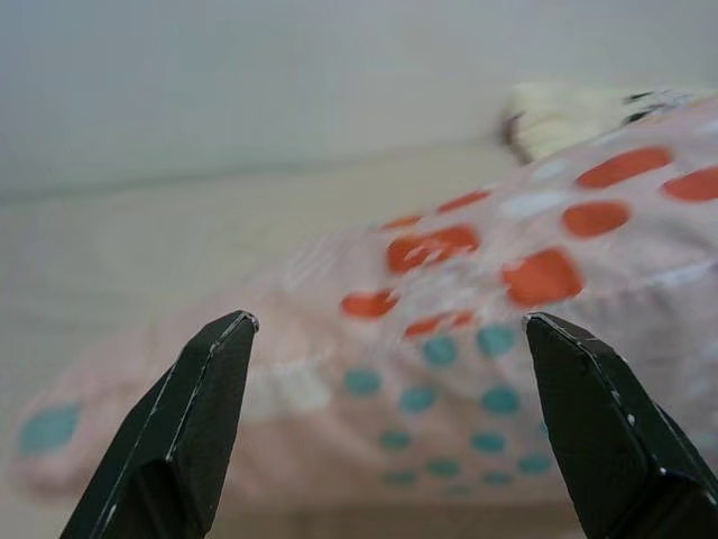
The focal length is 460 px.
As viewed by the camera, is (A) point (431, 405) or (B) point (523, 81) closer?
(A) point (431, 405)

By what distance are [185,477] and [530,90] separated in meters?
0.992

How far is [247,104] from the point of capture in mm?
816

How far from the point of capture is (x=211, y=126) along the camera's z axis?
0.824 meters

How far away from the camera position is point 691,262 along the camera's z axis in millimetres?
174

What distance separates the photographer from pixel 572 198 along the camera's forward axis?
231mm

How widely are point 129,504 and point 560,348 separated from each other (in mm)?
83

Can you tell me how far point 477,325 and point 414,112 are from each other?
0.760 metres

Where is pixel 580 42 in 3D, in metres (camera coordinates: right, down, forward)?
(0.419, -0.430, 0.871)

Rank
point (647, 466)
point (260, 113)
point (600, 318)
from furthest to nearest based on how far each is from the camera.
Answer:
point (260, 113), point (600, 318), point (647, 466)

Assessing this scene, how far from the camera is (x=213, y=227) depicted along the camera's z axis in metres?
0.776

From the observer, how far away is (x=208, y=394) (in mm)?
81

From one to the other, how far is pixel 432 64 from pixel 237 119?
371 millimetres

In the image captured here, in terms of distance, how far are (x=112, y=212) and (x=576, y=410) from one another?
0.885m

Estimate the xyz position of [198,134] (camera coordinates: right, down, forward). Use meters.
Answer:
(-0.296, -0.240, 0.828)

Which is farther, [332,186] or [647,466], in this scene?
[332,186]

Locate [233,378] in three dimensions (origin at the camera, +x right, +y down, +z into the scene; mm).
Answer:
(-27, 24, 97)

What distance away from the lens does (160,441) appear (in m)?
0.068

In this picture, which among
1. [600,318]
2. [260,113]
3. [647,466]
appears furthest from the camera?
[260,113]

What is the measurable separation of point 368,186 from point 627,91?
595mm

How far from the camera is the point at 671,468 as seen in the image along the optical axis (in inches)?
2.56

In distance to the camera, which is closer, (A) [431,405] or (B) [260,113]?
(A) [431,405]

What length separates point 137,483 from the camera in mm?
65
